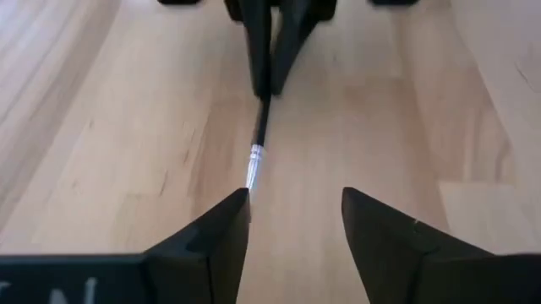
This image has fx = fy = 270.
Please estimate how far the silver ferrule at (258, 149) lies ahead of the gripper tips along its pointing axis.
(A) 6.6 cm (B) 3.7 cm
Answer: (A) 6.6 cm
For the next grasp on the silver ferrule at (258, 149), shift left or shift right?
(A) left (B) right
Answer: (A) left
